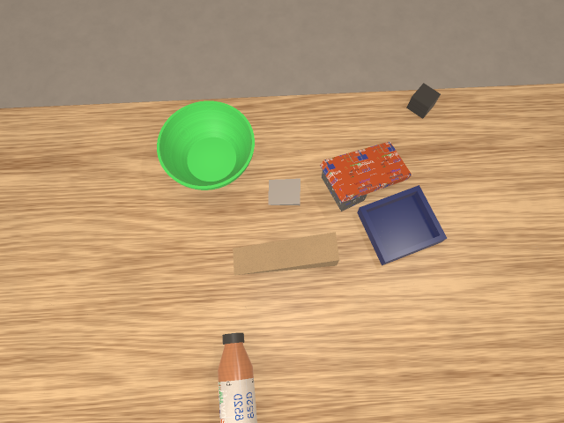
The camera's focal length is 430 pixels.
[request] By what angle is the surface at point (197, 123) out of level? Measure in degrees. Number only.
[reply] 57
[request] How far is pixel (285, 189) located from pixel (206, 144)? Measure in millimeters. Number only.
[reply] 154
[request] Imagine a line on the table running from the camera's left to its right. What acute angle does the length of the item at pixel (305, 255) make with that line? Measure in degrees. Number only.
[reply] 5
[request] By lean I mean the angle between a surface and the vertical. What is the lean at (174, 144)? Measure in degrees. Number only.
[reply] 31
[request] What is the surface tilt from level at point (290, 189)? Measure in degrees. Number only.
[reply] 8
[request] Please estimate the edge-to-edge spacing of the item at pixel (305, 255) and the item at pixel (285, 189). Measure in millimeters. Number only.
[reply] 60
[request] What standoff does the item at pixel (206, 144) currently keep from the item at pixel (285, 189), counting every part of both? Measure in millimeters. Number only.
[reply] 48
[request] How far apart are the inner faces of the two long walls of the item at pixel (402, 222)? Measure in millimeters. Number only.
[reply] 77
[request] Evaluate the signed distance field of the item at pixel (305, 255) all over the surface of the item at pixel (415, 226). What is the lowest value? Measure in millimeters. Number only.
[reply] 53
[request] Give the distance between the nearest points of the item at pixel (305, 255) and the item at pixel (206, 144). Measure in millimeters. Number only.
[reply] 95
